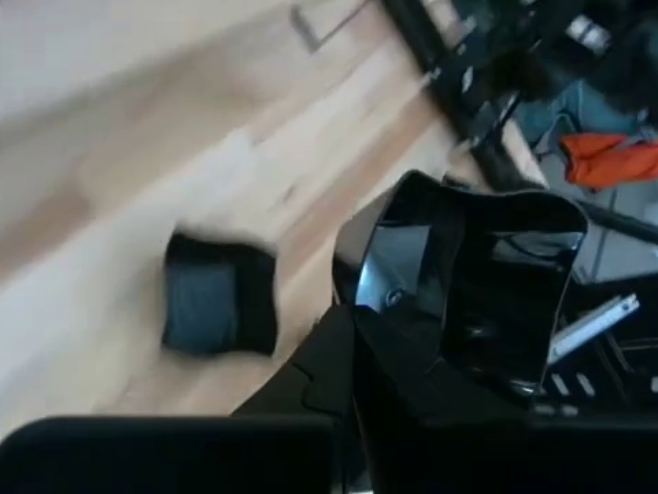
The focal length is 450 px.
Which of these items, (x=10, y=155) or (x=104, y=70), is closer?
(x=10, y=155)

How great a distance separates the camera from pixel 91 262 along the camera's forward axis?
0.283 metres

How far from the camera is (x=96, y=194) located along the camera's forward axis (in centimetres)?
29.5

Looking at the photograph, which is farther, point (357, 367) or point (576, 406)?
point (576, 406)

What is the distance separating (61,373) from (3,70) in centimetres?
19.6

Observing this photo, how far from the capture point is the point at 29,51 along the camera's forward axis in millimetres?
288

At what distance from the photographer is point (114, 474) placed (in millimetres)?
35

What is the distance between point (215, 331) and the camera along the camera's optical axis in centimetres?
31.0

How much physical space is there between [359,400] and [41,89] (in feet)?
1.022

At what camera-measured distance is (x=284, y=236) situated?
15.45 inches

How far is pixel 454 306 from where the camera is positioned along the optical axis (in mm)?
147

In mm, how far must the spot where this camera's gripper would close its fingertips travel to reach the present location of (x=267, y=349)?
224

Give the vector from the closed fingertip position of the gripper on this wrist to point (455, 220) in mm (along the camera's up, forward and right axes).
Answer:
(29, 34, 35)

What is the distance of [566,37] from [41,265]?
0.444 m

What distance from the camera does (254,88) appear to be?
0.411 m

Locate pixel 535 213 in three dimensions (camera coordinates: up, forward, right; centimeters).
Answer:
(1.0, 13.6, 6.2)

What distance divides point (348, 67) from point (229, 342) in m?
0.348

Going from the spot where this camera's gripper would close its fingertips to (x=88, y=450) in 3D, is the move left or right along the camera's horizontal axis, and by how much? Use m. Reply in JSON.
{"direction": "left", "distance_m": 0.025}

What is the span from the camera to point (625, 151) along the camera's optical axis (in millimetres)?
1958

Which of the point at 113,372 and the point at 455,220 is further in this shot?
the point at 113,372

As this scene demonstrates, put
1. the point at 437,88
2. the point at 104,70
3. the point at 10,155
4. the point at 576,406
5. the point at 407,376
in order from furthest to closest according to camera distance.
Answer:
the point at 576,406 > the point at 437,88 > the point at 104,70 > the point at 10,155 > the point at 407,376

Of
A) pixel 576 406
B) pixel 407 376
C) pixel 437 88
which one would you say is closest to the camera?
pixel 407 376

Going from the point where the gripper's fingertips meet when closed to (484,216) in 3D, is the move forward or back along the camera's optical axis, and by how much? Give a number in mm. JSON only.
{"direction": "forward", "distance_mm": 32}

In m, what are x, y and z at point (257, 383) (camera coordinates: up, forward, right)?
(-0.105, 0.340, -0.056)

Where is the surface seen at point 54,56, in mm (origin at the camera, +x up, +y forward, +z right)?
(131, 298, -190)

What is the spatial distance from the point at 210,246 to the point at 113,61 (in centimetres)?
16.1

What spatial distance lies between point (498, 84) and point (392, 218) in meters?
0.524
